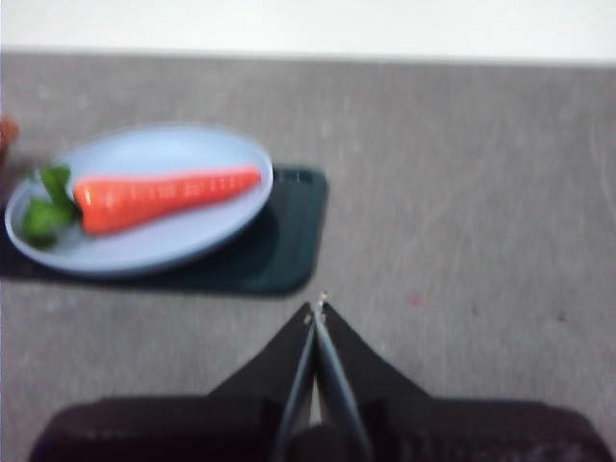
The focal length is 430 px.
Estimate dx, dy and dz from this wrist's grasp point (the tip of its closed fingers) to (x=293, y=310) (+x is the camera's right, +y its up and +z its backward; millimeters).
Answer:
(-16, -23, -161)

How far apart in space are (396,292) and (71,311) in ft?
0.708

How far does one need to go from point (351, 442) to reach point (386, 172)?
0.362 meters

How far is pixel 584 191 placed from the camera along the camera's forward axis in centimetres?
38.8

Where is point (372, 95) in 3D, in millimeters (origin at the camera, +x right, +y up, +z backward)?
(77, 181, -588)

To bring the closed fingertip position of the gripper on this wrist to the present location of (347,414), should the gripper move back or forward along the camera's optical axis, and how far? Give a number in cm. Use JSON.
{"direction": "back", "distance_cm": 4.1}

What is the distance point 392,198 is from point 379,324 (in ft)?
0.478

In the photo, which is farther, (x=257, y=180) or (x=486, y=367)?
(x=257, y=180)

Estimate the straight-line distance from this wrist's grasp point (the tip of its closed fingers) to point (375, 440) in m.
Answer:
0.061

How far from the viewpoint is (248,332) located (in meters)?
0.271

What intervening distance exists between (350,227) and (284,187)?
0.265 feet

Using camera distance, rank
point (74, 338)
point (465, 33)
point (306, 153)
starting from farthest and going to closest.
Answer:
1. point (465, 33)
2. point (306, 153)
3. point (74, 338)

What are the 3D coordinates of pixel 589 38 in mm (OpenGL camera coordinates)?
(405, 284, -643)

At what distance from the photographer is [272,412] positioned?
0.220ft

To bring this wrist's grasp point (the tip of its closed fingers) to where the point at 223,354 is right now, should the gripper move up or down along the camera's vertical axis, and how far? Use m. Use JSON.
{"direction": "down", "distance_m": 0.045}

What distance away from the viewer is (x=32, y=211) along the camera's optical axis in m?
0.310

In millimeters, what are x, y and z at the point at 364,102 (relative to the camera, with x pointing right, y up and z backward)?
(64, 167, -569)

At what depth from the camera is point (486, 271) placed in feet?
1.013

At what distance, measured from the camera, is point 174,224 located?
34.5cm

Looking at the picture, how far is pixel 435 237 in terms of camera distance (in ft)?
1.121

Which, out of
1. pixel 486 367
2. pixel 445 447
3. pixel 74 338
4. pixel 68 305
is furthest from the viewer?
pixel 68 305

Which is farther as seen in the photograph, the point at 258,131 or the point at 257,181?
the point at 258,131

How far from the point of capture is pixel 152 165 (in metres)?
0.412

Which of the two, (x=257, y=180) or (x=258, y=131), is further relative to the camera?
(x=258, y=131)

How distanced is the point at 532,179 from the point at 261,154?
0.826ft

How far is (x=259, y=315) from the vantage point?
0.924ft

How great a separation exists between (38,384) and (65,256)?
10.0 centimetres
